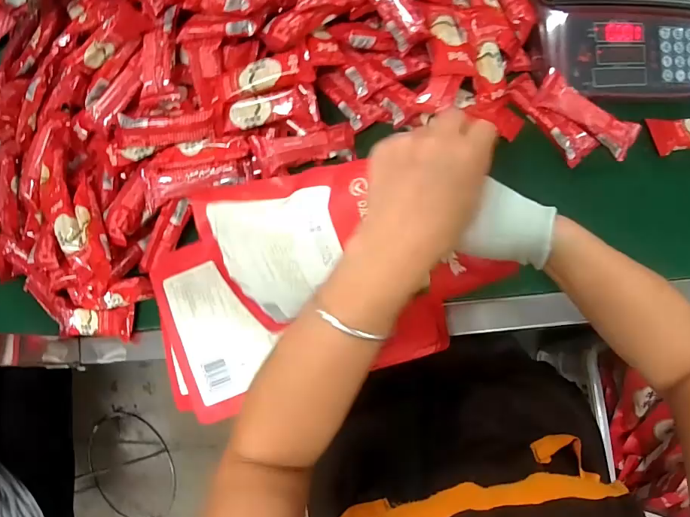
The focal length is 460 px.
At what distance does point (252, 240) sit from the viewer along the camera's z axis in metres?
0.415

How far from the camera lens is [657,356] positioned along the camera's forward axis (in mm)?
321

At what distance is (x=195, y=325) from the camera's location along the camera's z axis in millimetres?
534

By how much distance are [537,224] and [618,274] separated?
0.267ft

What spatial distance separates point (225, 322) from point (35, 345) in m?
0.340

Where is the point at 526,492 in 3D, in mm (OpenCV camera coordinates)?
(120, 159, 267)

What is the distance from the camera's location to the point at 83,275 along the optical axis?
1.700ft

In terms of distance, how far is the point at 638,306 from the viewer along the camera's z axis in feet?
1.055

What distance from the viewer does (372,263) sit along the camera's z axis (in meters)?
0.298

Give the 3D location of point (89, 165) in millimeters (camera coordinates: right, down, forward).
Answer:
(-349, -131, 551)

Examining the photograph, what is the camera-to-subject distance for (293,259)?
401mm

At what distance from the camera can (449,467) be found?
46.0 centimetres

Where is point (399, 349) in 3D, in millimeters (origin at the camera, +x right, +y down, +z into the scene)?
(56, 95, 474)

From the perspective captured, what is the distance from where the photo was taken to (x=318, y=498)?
21.25 inches
